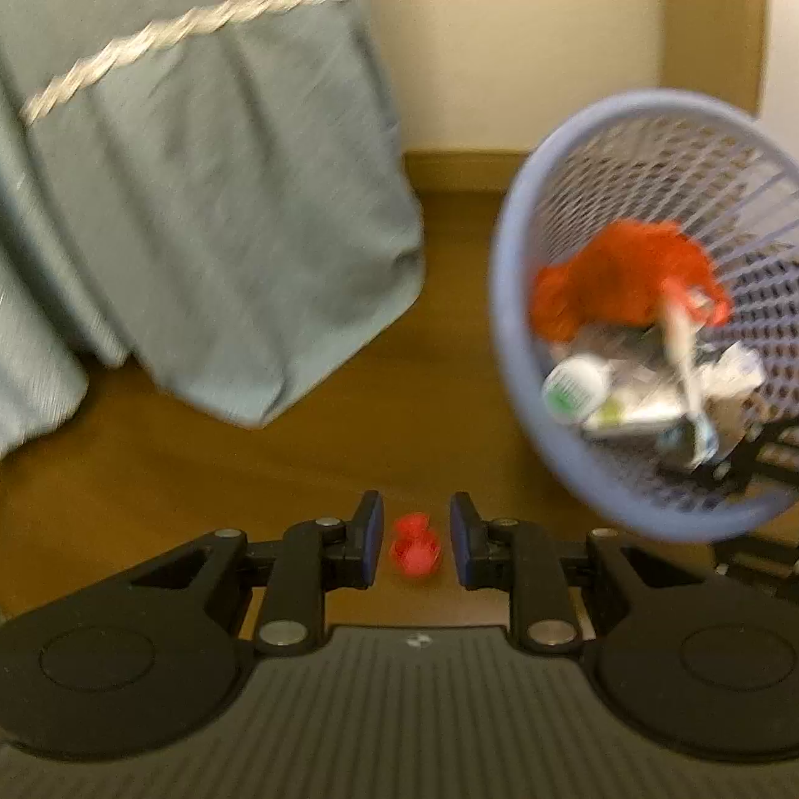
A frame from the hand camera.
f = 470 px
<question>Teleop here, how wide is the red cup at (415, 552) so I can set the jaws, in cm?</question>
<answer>3.5</answer>
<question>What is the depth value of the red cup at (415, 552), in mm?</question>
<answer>298</answer>
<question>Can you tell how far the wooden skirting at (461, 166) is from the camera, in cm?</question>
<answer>63.4</answer>
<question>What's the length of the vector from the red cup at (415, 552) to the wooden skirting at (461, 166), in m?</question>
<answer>0.569</answer>
